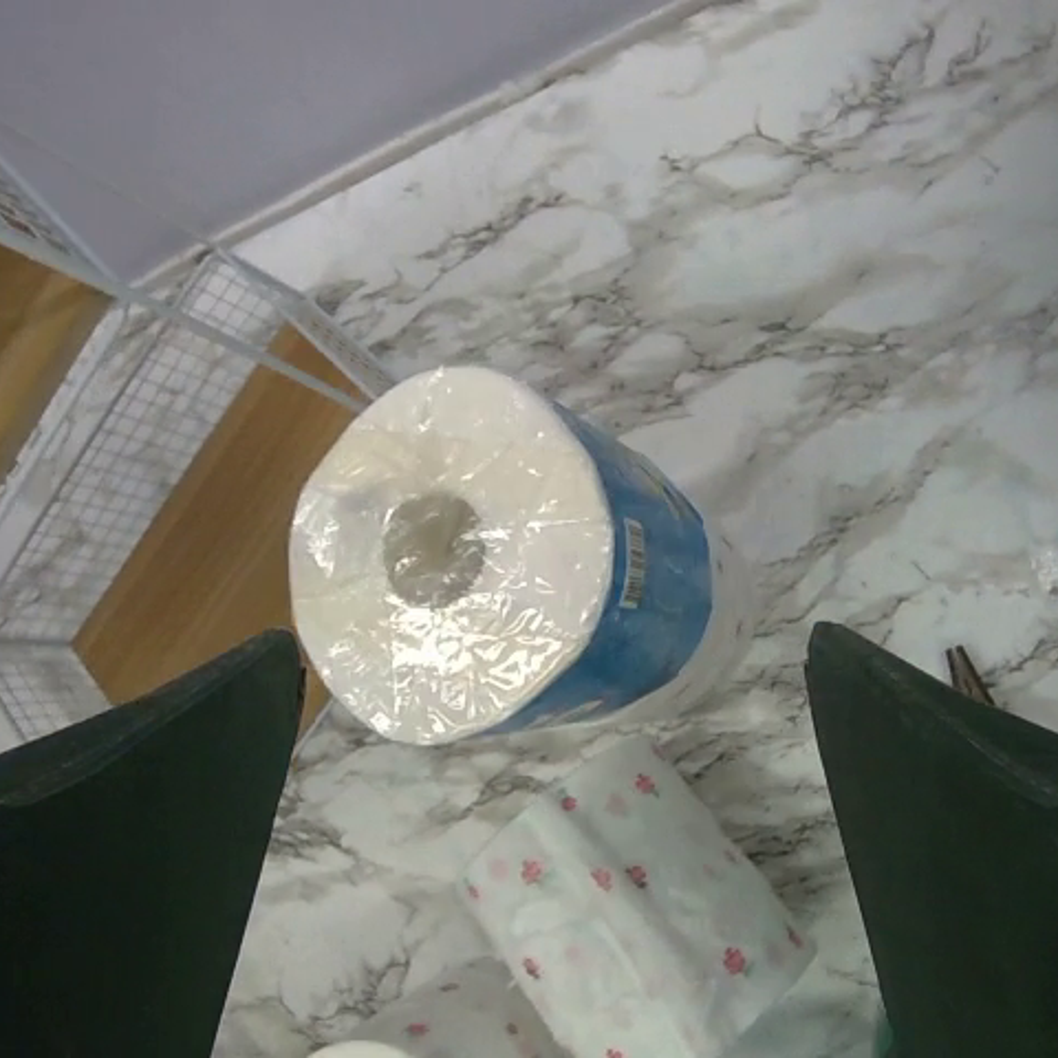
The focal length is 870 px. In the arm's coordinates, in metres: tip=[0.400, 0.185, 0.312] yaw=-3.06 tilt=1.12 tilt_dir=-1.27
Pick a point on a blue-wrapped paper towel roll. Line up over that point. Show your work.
Blue-wrapped paper towel roll: at (503, 571)
Where the gripper would land: (828, 682)
Error right in the picture ≈ -0.051 m
Error up in the picture ≈ 0.027 m
Picture right, in the arm's axes = (cos(yaw), sin(yaw)) = (cos(-3.06), sin(-3.06)) = (-0.997, -0.082)
Picture up, in the arm's axes = (-sin(yaw), cos(yaw)) = (0.082, -0.997)
Move = error right · picture right + error up · picture up = -0.051 · (-0.997, -0.082) + 0.027 · (0.082, -0.997) = (0.053, -0.023) m
New position = tip + move = (0.400, 0.185) + (0.053, -0.023) = (0.453, 0.162) m
Length of the move = √(0.053² + (-0.023)²) = 0.058 m
Lined up before moving (within 0.02 m)? 0.058 ≥ 0.02, so no
